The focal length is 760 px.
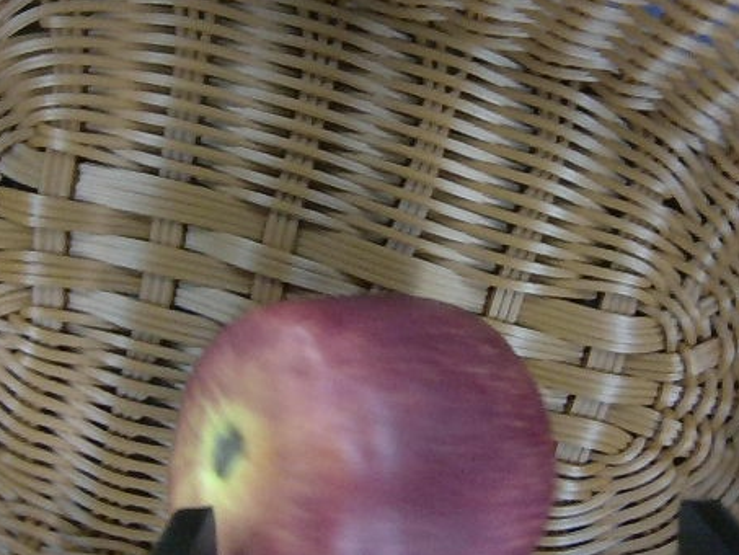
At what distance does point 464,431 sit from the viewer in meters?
0.162

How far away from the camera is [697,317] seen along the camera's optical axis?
0.222 meters

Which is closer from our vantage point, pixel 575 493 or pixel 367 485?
pixel 367 485

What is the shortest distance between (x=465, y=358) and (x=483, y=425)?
0.051ft

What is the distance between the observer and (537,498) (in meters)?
0.173

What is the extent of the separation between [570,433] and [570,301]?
0.131 ft

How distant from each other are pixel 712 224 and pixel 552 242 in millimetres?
47

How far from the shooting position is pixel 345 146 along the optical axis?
20.9 centimetres

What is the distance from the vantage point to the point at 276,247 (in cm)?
21.2

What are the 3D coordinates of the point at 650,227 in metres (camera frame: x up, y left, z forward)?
(0.014, -0.081, 0.217)

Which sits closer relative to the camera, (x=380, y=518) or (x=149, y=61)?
(x=380, y=518)

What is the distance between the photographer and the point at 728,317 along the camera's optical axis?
0.222 meters

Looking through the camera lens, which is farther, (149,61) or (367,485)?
(149,61)

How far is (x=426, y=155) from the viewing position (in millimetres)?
210

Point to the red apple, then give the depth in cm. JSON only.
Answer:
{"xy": [367, 469], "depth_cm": 15.7}

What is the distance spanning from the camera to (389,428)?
15.8cm

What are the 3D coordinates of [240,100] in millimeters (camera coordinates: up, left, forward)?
(48, 35, 205)

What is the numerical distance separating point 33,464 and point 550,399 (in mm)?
150
